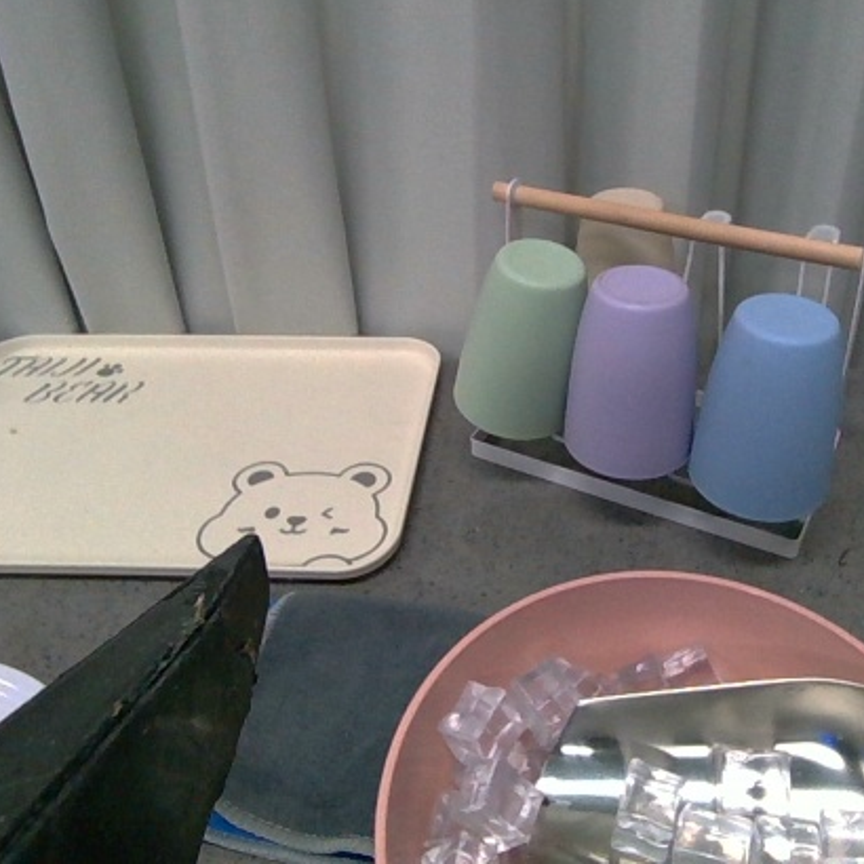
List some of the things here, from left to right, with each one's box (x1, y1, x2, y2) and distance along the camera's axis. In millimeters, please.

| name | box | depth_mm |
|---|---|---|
| dark blue cloth | [207, 588, 480, 862] | 418 |
| clear ice cube | [438, 681, 527, 765] | 314 |
| clear ice cube | [447, 759, 542, 851] | 296 |
| green cup | [453, 238, 586, 440] | 492 |
| clear ice cube | [508, 657, 601, 748] | 323 |
| purple cup | [563, 266, 698, 480] | 455 |
| beige cup | [575, 188, 679, 282] | 556 |
| clear ice cube | [611, 759, 683, 864] | 288 |
| blue cup | [689, 293, 845, 523] | 427 |
| clear ice cube | [714, 746, 790, 818] | 291 |

